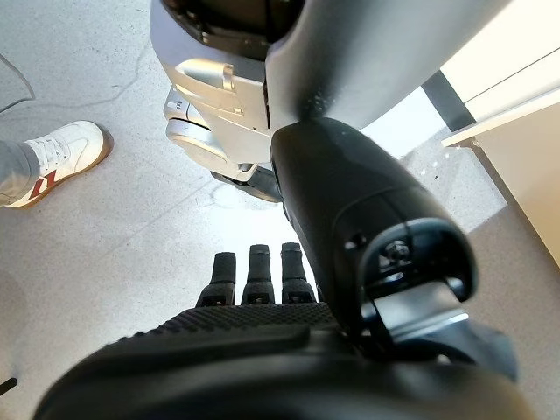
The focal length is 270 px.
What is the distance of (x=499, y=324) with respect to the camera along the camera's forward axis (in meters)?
0.787

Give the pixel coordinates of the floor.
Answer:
[97, 254]
